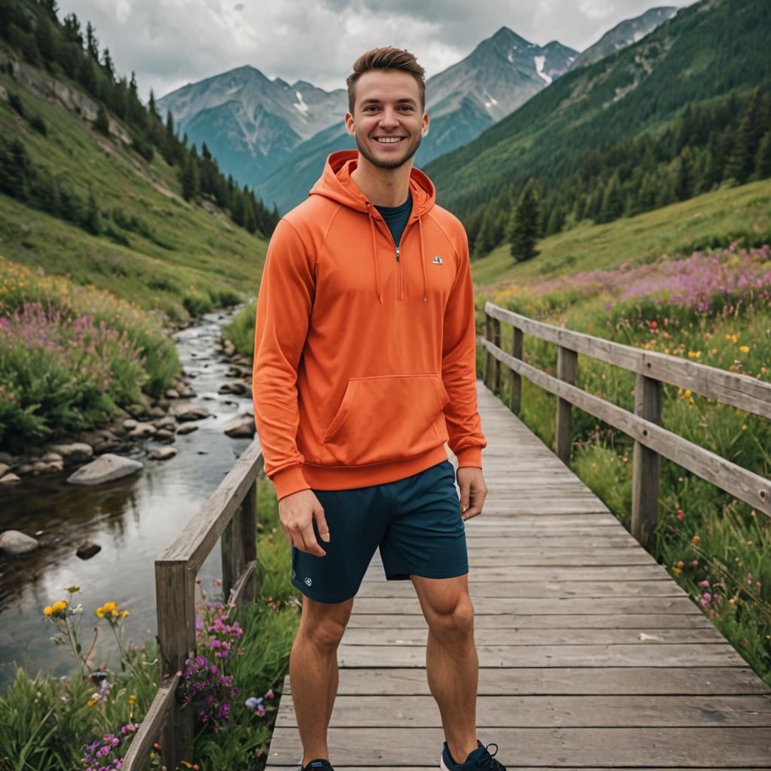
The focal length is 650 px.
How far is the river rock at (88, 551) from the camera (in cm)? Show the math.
Endpoints: (78, 557), (97, 543)
Actual size: about 24.0 cm
Size in the image = sqrt((97 - 78)^2 + (557 - 543)^2) = 24 px
Depth = focal length * actual size / size in the image = 650 * 24.0 / 24 = 650.0 cm
